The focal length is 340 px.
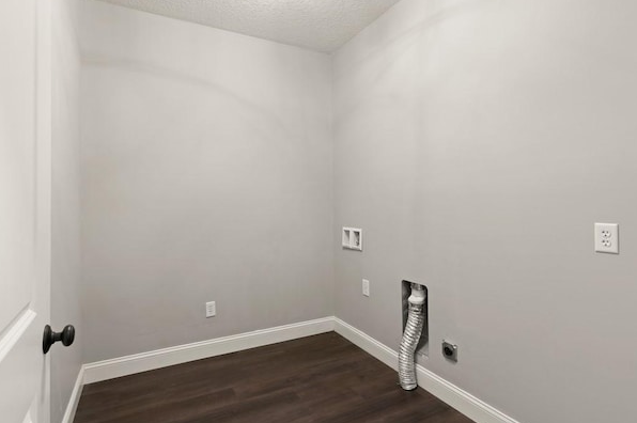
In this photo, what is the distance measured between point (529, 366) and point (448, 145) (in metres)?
1.29

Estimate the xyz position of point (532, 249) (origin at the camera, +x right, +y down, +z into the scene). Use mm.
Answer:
(1063, 189, 1709)

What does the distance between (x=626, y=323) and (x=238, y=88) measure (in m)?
2.87

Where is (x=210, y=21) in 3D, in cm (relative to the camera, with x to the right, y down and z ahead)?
(-87, -152, 269)

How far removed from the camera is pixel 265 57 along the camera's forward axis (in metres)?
3.01

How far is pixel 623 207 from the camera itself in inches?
54.9

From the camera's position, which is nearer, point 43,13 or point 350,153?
point 43,13

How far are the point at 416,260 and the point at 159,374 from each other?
2071 mm

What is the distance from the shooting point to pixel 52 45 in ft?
4.74

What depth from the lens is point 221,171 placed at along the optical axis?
111 inches

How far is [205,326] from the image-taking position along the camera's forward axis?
9.05ft

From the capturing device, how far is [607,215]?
1.44 metres

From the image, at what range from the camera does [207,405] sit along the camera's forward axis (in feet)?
6.92

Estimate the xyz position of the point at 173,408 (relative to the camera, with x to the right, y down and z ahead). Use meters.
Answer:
(-0.90, 1.23, 2.07)

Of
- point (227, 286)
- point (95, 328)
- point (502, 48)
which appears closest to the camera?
point (502, 48)

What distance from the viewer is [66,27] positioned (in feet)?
5.93

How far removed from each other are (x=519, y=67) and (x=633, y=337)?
1.30 metres

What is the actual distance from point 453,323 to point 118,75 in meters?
2.89

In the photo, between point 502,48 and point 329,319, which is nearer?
point 502,48

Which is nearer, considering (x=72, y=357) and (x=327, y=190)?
(x=72, y=357)

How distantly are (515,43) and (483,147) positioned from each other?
537mm

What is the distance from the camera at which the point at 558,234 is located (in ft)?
5.27

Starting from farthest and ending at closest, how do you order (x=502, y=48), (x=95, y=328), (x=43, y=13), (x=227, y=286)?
1. (x=227, y=286)
2. (x=95, y=328)
3. (x=502, y=48)
4. (x=43, y=13)
